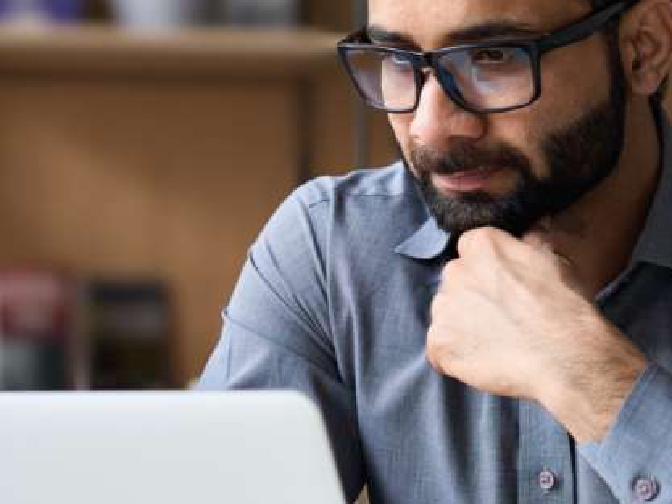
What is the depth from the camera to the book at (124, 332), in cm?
298.2
